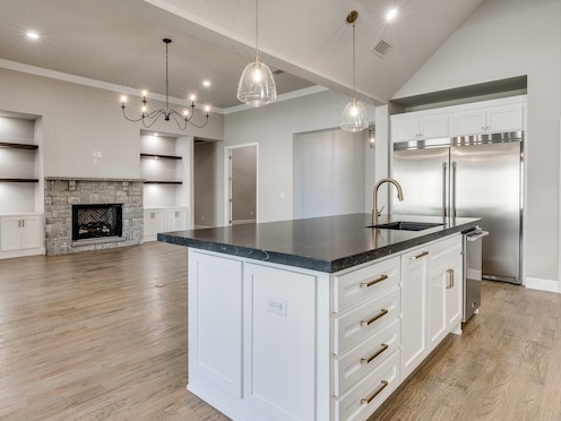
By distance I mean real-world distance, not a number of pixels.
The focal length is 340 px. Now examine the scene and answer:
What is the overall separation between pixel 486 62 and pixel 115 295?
5521mm

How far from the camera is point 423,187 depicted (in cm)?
508

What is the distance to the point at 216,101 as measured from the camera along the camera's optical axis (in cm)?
802

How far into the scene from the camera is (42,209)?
19.8ft

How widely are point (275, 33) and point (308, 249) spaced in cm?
271

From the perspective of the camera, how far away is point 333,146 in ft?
27.4

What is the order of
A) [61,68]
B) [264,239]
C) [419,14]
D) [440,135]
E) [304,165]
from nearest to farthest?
[264,239] → [419,14] → [440,135] → [61,68] → [304,165]

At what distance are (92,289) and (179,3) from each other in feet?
10.7

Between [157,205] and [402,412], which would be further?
[157,205]

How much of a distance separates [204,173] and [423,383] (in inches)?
332

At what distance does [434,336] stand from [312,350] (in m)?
1.34

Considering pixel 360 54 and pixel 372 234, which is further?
pixel 360 54

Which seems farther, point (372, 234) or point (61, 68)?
point (61, 68)

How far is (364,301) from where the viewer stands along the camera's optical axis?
159cm

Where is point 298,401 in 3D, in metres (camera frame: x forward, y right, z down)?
(1.51, 0.07, 0.82)

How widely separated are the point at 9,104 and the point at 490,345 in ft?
24.2

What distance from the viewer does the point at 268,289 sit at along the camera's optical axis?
1.58 m

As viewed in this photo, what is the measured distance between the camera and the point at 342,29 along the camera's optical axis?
3802 millimetres

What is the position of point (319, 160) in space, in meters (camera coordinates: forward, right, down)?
(8.30, 0.93, -1.23)

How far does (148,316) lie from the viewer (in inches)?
126

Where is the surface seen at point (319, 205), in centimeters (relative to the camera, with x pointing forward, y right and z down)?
(837, 93, -13)

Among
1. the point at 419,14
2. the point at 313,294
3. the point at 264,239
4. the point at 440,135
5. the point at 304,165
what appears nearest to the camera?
the point at 313,294

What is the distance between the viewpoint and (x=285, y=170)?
297 inches
